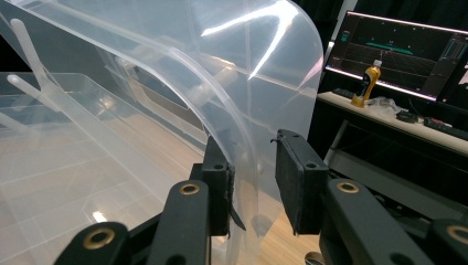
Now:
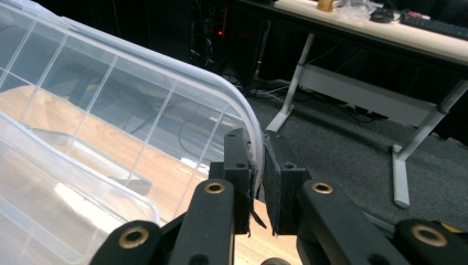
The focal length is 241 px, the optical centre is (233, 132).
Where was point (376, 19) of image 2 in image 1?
[402, 118]
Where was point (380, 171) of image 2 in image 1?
out of view
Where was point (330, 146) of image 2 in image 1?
hidden
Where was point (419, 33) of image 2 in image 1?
[442, 135]
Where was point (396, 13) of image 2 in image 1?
[420, 118]
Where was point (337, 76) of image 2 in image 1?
[367, 165]
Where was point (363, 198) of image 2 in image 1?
out of view
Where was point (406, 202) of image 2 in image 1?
out of view
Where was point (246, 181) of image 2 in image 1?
on the gripper
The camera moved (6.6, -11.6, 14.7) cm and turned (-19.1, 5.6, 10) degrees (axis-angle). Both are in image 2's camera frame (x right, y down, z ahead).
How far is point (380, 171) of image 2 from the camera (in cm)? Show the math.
In image 1: out of view, so can't triangulate
Depth: about 138.0 cm
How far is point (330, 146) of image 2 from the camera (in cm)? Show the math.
In image 1: hidden, so can't triangulate
Depth: about 149.1 cm
